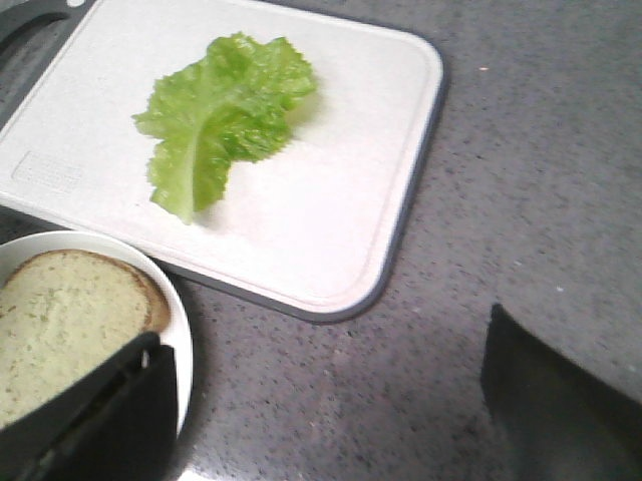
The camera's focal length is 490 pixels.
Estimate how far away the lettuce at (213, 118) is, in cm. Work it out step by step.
Physical span ~ 13.6 cm
Edges: (147, 174), (294, 50)
Span in the image = sqrt((294 - 147)**2 + (174 - 50)**2) = 192 px
Depth = focal length * physical span / span in the image = 490 * 13.6 / 192 = 34.7 cm
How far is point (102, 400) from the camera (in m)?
0.09
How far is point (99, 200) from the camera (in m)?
0.34
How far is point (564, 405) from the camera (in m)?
0.08
